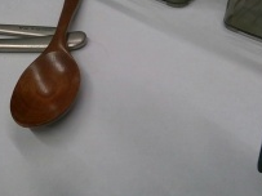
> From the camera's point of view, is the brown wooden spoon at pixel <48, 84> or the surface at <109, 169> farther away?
the brown wooden spoon at pixel <48, 84>
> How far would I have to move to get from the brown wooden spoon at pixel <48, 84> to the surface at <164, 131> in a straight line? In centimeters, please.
7.4 cm
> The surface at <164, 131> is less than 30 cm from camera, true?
yes
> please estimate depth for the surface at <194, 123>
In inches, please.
6.3 in
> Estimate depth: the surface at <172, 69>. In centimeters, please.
18.7 cm
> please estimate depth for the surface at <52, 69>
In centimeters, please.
17.4 cm
